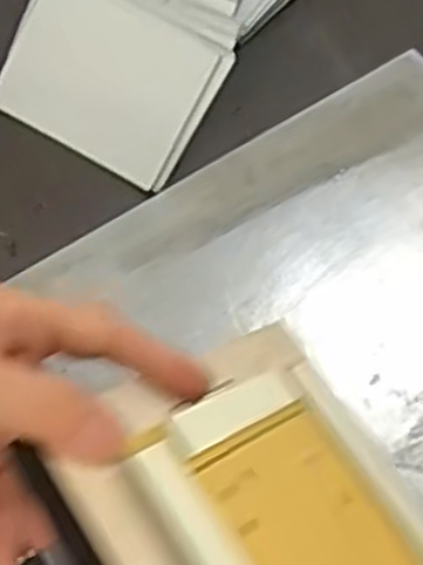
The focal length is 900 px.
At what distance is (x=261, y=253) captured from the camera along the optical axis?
45.3cm

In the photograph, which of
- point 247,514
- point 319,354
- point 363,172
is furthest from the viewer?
point 363,172

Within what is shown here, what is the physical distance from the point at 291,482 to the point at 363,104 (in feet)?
0.795

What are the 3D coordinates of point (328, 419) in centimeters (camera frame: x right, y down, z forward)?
(4.6, 5.3, 38.4)

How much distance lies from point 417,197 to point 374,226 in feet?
0.104

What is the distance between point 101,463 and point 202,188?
0.195m

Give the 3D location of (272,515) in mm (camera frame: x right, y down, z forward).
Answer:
(19, 78, 327)

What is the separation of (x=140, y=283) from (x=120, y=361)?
0.359 ft

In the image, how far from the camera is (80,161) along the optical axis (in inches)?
19.43

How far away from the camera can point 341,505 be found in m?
0.354

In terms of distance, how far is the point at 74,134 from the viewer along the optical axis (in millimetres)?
494

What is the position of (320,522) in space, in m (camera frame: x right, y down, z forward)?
(0.037, 0.083, 0.341)

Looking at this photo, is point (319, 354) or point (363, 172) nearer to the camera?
point (319, 354)

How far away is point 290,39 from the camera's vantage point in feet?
1.879

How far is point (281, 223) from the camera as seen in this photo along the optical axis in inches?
18.25

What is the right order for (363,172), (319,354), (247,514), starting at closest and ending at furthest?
(247,514) → (319,354) → (363,172)

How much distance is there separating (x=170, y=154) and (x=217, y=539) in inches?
9.27

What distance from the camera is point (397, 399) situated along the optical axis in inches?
17.21

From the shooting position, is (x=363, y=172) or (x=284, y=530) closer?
(x=284, y=530)

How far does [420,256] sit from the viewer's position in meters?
0.467

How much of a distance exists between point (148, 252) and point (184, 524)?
168 mm

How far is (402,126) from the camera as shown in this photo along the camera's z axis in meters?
0.505
